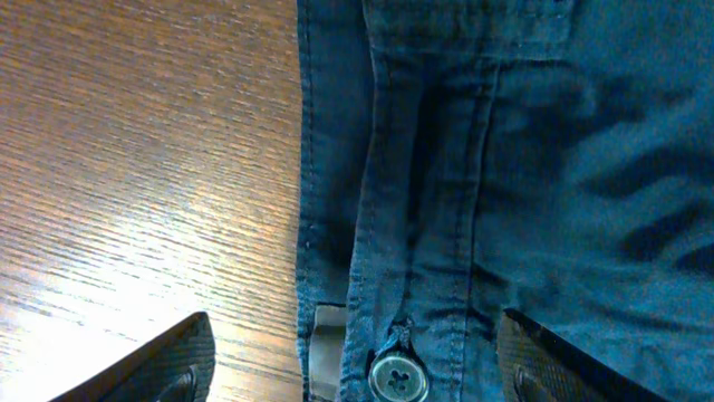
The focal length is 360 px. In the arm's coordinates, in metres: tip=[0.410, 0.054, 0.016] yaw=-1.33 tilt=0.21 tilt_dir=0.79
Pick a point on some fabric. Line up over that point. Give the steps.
Fabric: pixel (507, 173)
Spot straight below the gripper: (362, 291)
Error right in the picture ≈ 0.040 m
Error up in the picture ≈ 0.038 m
Picture right, in the arm's axes = (cos(yaw), sin(yaw)) = (cos(-1.33), sin(-1.33)) = (0.238, -0.971)
Picture up, in the arm's axes = (-sin(yaw), cos(yaw)) = (0.971, 0.238)
Move = error right × picture right + error up × picture up = 0.040 × (0.238, -0.971) + 0.038 × (0.971, 0.238) = (0.046, -0.030) m
New position = tip + move = (0.410, 0.054) + (0.046, -0.030) = (0.456, 0.024) m
Length of the move = √(0.046² + (-0.030)²) = 0.055 m
Lined up before moving (within 0.02 m)? 0.055 ≥ 0.02, so no
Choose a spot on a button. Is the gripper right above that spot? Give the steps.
Button: pixel (397, 375)
Spot straight below the gripper: (362, 291)
Error right in the picture ≈ 0.012 m
Error up in the picture ≈ -0.031 m
Picture right, in the arm's axes = (cos(yaw), sin(yaw)) = (cos(-1.33), sin(-1.33)) = (0.238, -0.971)
Picture up, in the arm's axes = (-sin(yaw), cos(yaw)) = (0.971, 0.238)
Move = error right × picture right + error up × picture up = 0.012 × (0.238, -0.971) + (-0.031) × (0.971, 0.238) = (-0.027, -0.019) m
New position = tip + move = (0.410, 0.054) + (-0.027, -0.019) = (0.383, 0.035) m
Length of the move = √((-0.027)² + (-0.019)²) = 0.033 m
Lined up (within 0.02 m)? 0.033 ≥ 0.02, so no
